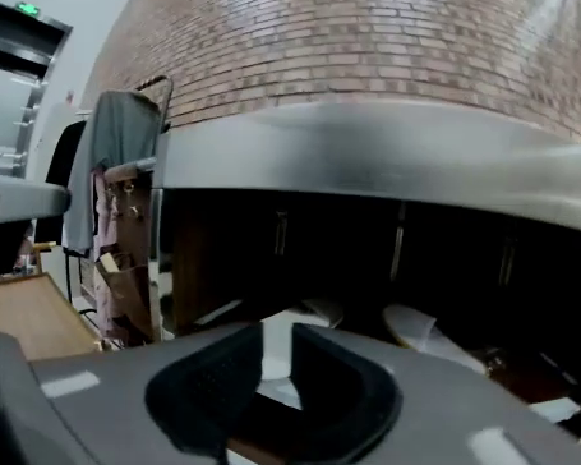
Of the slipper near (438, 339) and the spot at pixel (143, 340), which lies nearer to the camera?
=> the slipper near (438, 339)
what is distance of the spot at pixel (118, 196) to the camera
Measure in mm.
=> approximately 311 mm
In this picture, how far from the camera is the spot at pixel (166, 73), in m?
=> approximately 0.805 m
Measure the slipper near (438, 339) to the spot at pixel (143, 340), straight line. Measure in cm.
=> approximately 55.5 cm
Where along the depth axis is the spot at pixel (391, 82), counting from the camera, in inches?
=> approximately 20.4 in
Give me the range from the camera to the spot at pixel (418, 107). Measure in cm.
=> approximately 11.5 cm
